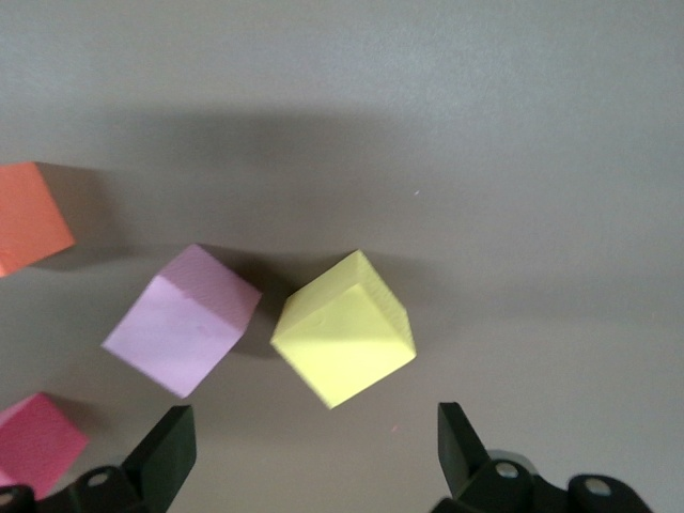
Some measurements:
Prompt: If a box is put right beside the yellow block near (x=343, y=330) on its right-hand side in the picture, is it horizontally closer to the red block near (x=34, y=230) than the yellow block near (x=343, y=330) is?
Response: No.

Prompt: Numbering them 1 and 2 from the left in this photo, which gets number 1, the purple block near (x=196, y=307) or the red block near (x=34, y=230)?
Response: The red block.

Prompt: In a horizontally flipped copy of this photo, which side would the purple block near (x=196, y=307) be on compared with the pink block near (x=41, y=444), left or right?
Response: Left.

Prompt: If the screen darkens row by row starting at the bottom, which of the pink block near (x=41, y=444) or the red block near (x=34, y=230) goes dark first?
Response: The pink block.

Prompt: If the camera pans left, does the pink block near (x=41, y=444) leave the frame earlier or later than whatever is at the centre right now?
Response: Later.

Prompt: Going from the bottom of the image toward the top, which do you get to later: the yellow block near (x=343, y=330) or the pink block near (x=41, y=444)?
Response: The yellow block.

